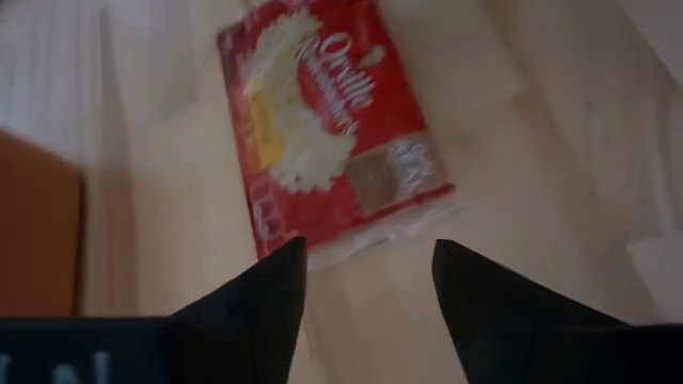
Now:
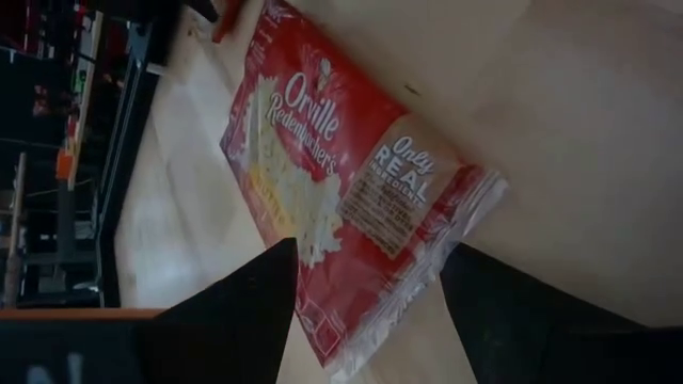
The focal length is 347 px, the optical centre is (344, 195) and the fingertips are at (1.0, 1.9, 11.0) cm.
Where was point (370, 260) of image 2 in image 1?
[347, 209]
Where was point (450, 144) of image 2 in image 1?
[442, 161]
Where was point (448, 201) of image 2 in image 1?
[426, 199]
